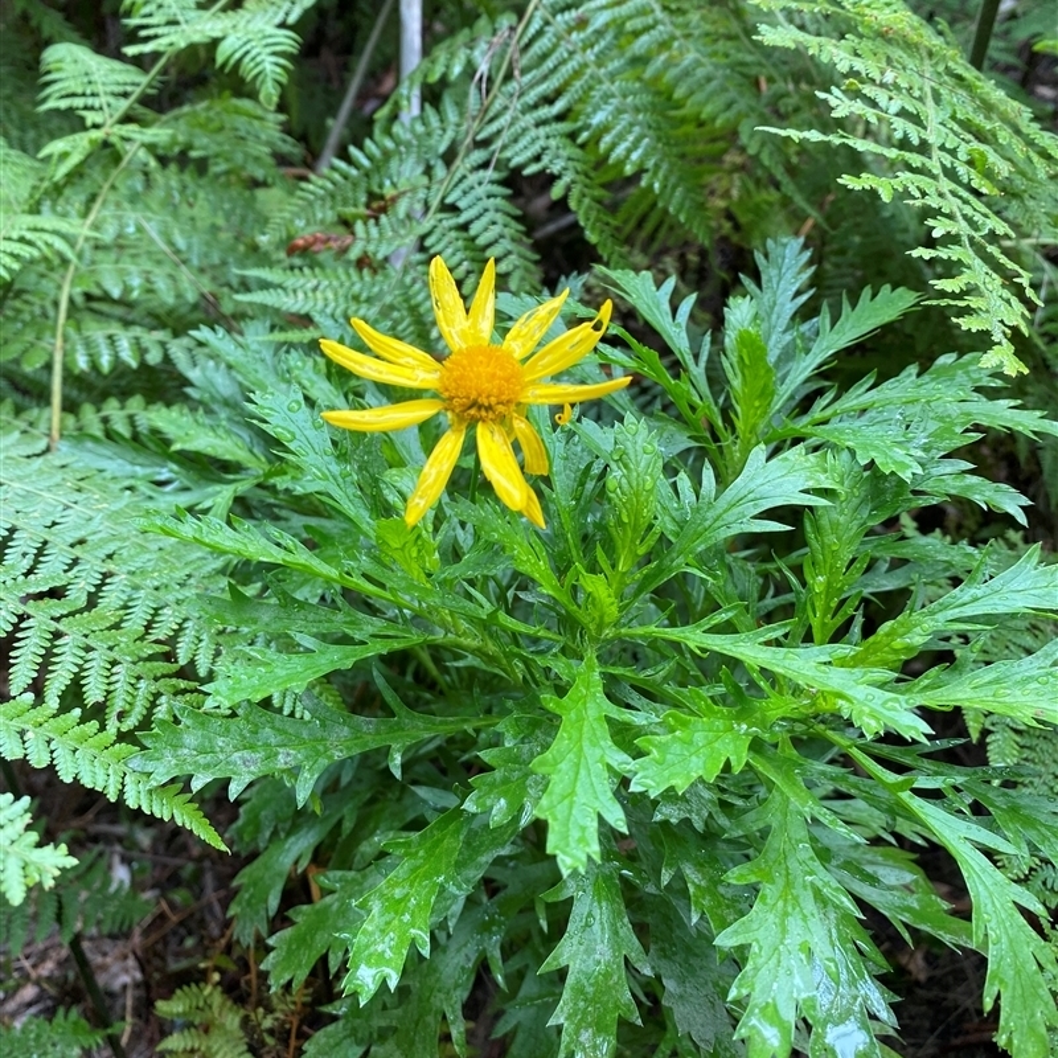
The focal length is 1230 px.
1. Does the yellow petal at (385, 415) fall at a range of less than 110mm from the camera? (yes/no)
no
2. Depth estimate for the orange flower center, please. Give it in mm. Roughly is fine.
226mm
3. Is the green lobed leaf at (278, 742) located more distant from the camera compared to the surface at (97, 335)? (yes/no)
no
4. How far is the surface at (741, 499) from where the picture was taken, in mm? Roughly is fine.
233mm
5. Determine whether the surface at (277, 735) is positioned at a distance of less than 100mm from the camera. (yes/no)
no
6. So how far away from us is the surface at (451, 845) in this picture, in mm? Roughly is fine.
230mm
